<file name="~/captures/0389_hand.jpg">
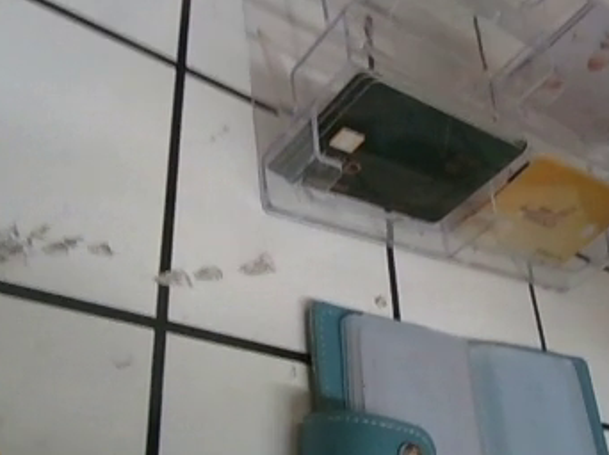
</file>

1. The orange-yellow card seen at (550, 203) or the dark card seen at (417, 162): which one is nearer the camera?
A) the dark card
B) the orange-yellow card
A
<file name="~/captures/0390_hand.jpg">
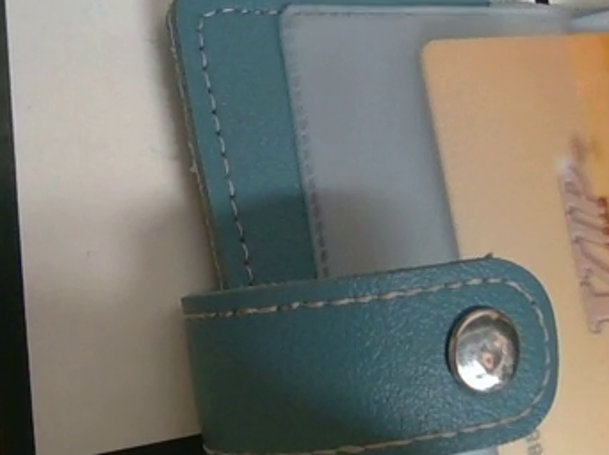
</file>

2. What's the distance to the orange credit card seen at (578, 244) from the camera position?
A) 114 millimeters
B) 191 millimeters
A
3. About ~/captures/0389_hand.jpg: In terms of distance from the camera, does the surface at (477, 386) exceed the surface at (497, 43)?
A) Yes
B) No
B
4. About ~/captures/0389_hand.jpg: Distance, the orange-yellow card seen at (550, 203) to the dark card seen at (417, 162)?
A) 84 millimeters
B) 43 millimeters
A
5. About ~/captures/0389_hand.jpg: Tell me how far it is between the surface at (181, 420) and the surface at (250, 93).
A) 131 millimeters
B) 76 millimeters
A
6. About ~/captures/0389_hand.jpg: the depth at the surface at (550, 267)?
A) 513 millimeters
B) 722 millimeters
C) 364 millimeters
C
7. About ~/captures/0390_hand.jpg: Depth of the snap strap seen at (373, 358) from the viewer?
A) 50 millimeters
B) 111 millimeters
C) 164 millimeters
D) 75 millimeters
D
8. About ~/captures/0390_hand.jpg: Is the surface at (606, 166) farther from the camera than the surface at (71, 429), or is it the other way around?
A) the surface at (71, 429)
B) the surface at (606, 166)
B
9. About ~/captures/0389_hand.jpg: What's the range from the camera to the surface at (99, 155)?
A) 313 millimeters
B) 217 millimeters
B
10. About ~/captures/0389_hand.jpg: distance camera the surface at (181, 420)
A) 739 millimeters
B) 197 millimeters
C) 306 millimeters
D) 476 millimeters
B
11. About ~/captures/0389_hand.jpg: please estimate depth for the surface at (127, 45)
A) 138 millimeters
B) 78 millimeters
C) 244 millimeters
C
